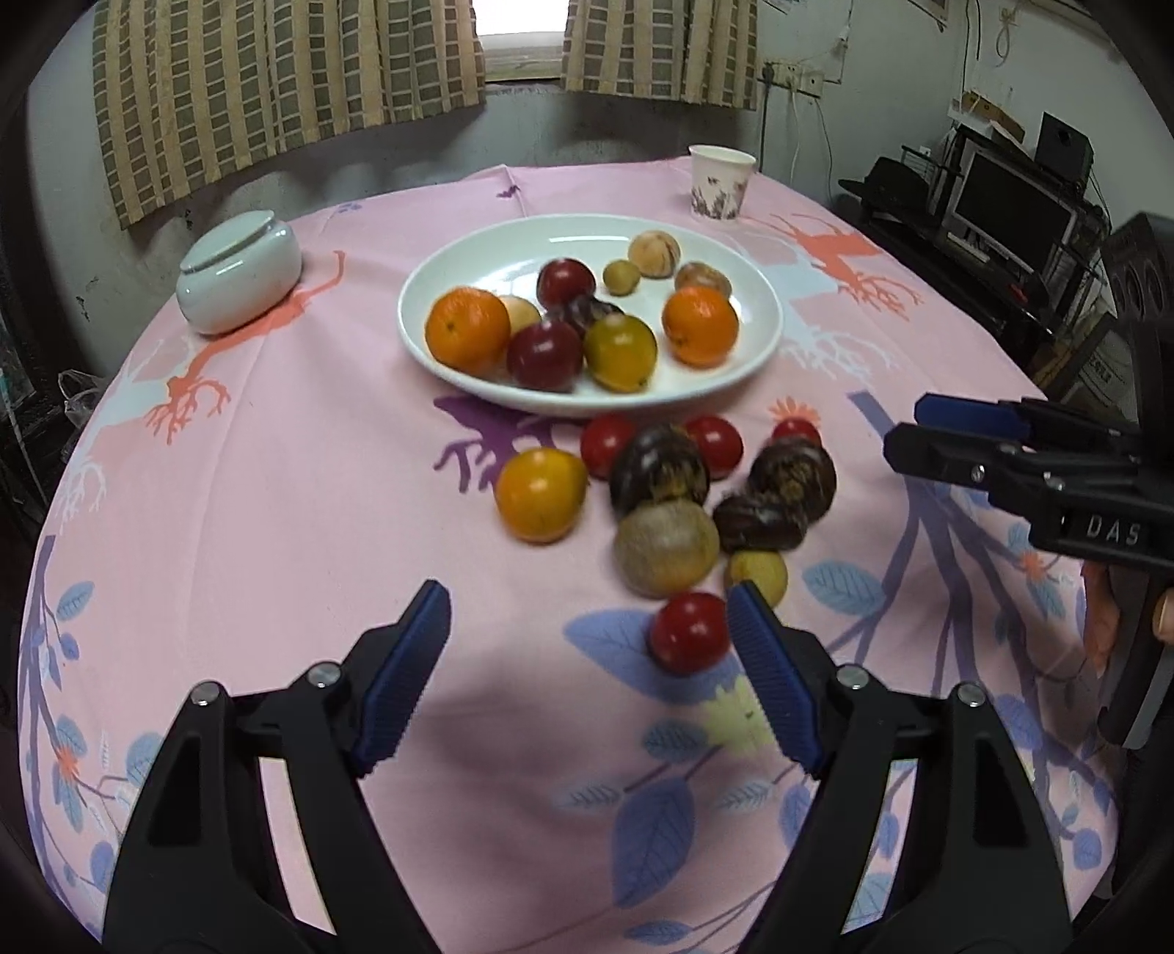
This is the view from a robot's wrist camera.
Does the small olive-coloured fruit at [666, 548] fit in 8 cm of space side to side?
Yes.

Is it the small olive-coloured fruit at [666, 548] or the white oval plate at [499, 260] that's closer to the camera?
The small olive-coloured fruit.

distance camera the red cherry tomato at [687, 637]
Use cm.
14.6 cm.

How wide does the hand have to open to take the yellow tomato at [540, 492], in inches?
1.4 in.

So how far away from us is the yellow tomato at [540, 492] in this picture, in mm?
177 mm.

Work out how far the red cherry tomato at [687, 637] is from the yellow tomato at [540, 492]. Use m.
0.079 m.

